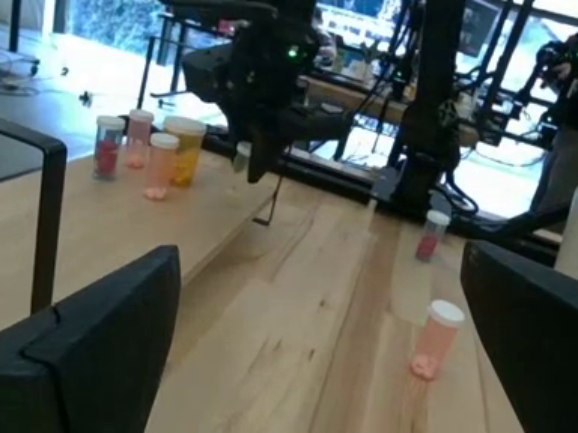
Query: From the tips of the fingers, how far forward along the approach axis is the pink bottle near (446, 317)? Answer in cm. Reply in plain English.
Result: The forward offset of the pink bottle near (446, 317) from the gripper's fingertips along the gripper's pointing direction is 22.6 centimeters.
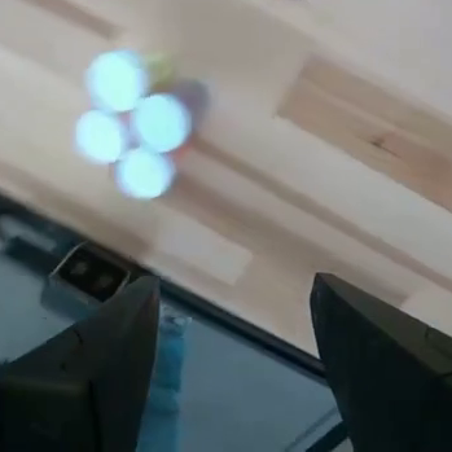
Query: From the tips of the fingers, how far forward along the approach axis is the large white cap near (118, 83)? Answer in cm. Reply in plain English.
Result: The forward offset of the large white cap near (118, 83) from the gripper's fingertips along the gripper's pointing direction is 11.1 centimeters.
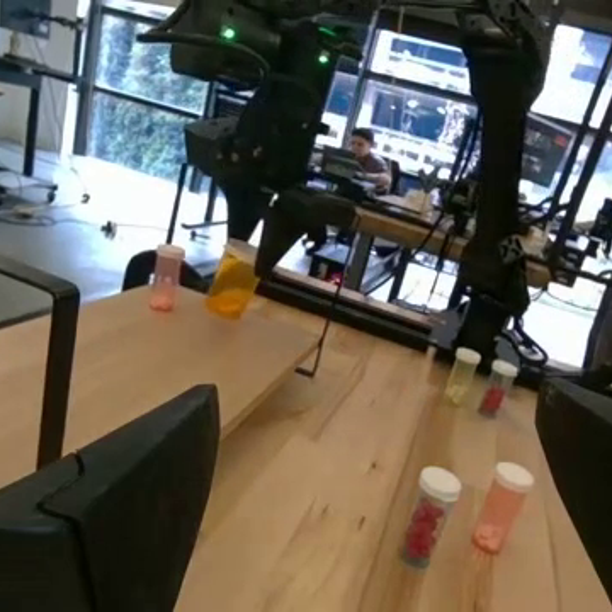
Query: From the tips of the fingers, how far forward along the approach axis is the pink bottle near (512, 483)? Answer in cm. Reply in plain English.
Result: The forward offset of the pink bottle near (512, 483) from the gripper's fingertips along the gripper's pointing direction is 22.2 centimeters.
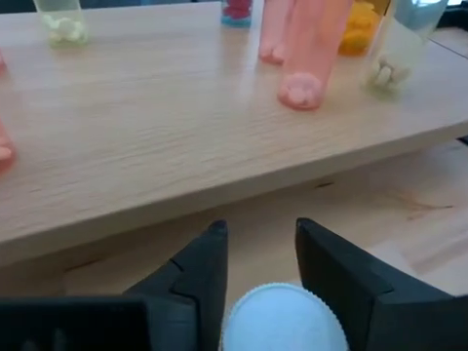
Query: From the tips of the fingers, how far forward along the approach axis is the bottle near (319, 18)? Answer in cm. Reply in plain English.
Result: The forward offset of the bottle near (319, 18) from the gripper's fingertips along the gripper's pointing direction is 4.4 centimeters.
